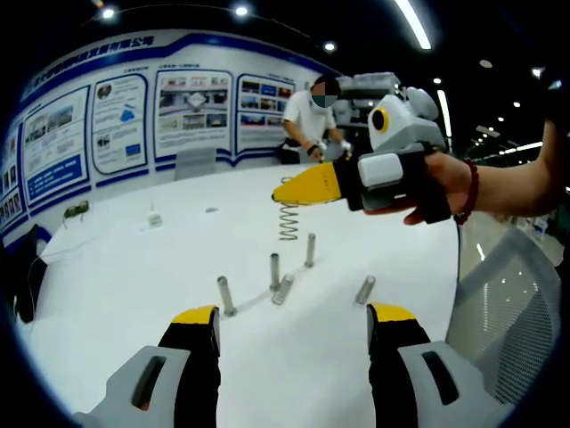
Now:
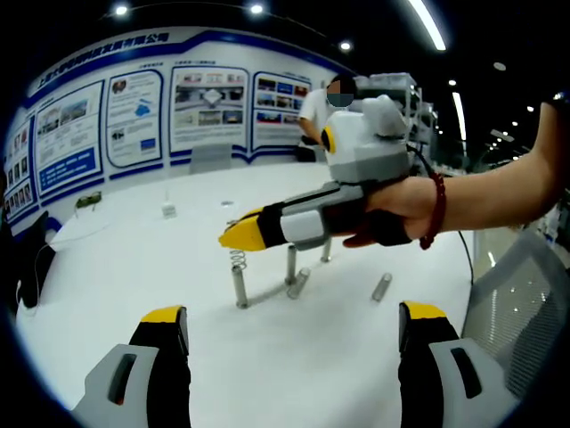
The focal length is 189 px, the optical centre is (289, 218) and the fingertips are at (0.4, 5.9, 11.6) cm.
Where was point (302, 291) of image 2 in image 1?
[287, 297]
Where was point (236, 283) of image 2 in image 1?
[222, 293]
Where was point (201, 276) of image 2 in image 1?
[190, 286]
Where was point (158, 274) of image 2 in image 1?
[150, 284]
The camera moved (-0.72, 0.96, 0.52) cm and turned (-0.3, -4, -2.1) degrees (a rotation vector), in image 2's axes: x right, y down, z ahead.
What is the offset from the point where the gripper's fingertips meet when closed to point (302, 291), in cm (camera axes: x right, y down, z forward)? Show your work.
Match in image 1: (287, 297)
Lens distortion: small
With the camera's turn undone = (287, 297) rotated by (0.3, 4, 2.1) degrees = (297, 296)
Parallax in x = 297 − 302 = -5 px, too small to triangulate
Depth ≈ 24.0 cm
Right of the camera ≈ 1.8 cm
Down from the camera ≈ 9.7 cm
From the fingertips = (right, down, depth) − fingertips = (1.8, 9.7, 24.0) − (0.4, 5.9, 11.6) = (1.4, 3.8, 12.4) cm
Between the fingers? no
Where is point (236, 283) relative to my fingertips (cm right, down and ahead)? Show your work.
Match in image 1: (222, 293)
Lens distortion: small
With the camera's turn undone = (222, 293) rotated by (0.3, 4, 2.1) degrees = (234, 288)
Parallax in y = 288 − 283 = 5 px, too small to triangulate
Depth ≈ 19.2 cm
Right of the camera ≈ -5.8 cm
Down from the camera ≈ 7.1 cm
From the fingertips = (right, down, depth) − fingertips = (-5.8, 7.1, 19.2) − (0.4, 5.9, 11.6) = (-6.2, 1.2, 7.6) cm
Between the fingers? no
